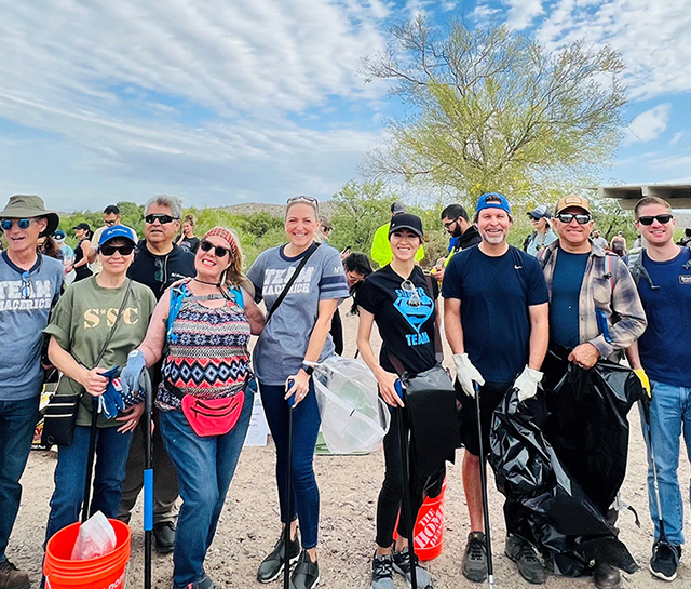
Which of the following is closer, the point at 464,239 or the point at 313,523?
the point at 313,523

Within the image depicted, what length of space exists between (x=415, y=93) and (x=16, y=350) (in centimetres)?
2257

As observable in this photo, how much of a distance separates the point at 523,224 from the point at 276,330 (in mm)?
22858

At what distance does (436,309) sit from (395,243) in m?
0.48

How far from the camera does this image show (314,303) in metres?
2.95

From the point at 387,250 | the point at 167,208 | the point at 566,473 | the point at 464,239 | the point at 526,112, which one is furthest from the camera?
the point at 526,112

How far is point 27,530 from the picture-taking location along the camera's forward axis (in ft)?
11.4

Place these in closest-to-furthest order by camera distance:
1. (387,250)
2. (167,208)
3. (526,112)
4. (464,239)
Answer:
(167,208) < (464,239) < (387,250) < (526,112)

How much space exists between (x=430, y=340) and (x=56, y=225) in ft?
7.73

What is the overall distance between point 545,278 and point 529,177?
64.8ft

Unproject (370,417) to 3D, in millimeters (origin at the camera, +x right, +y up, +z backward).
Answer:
(148, -716, -2928)

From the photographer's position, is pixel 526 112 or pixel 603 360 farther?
pixel 526 112

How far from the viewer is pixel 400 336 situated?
298 centimetres

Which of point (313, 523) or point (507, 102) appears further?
point (507, 102)

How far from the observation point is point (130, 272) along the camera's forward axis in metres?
3.46

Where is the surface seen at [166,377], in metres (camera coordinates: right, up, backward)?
(-0.93, -0.43, -2.63)

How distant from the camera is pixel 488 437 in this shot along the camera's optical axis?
10.1 ft

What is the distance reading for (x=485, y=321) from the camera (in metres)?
3.02

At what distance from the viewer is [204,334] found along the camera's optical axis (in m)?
2.61

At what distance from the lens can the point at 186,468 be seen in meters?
2.60

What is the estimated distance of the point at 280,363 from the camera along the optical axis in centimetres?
289

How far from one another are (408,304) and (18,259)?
2.19 metres

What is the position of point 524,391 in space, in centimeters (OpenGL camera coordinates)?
(103, -56, -289)
